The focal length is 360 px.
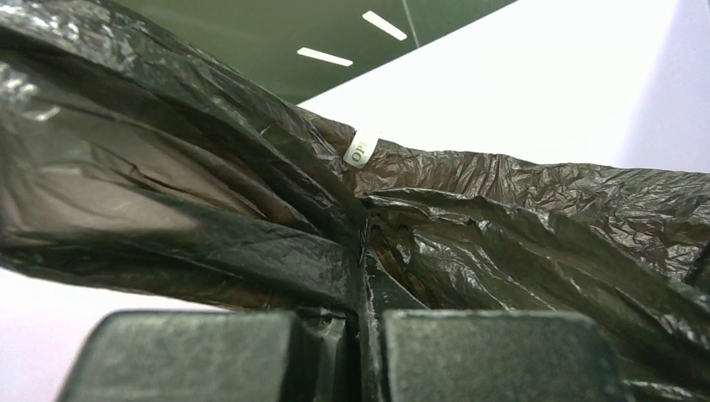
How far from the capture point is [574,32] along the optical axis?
2.004ft

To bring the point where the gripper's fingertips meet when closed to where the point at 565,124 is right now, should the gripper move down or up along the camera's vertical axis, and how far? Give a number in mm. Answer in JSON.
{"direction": "up", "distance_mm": 162}

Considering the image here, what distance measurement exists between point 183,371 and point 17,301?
94.3 centimetres

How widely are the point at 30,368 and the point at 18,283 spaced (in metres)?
0.165

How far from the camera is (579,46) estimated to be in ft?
2.005

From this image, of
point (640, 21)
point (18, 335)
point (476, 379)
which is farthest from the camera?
point (18, 335)

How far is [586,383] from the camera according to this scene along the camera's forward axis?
3.0 cm

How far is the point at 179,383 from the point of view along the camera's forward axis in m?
0.030

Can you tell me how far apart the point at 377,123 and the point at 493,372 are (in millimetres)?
777

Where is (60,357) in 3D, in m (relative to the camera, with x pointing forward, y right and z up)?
(0.726, -0.604, -0.308)

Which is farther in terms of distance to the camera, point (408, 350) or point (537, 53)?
point (537, 53)

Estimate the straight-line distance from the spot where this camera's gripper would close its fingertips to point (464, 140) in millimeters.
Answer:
618

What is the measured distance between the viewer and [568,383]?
30mm

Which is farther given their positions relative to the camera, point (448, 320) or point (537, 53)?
point (537, 53)

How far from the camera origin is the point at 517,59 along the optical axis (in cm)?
65.4

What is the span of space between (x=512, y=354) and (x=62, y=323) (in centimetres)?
97.5

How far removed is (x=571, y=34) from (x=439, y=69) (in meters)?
0.230

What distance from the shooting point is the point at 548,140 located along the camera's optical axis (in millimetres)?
652

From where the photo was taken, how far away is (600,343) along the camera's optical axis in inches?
1.29

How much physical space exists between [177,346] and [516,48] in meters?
0.750

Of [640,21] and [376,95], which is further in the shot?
[376,95]

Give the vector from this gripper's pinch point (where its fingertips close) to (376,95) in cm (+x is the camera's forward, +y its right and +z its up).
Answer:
(62.8, 3.9, 25.5)

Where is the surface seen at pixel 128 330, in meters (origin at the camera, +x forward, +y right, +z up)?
(0.033, -0.021, -0.012)

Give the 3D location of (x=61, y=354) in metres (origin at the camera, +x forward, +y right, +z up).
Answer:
(0.728, -0.604, -0.304)

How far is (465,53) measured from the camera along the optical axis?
2.259 feet

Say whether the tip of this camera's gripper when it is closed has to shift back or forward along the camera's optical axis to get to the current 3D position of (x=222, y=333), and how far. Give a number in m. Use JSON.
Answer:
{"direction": "back", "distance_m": 0.116}

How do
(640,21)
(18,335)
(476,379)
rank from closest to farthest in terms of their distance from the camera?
(476,379) < (640,21) < (18,335)
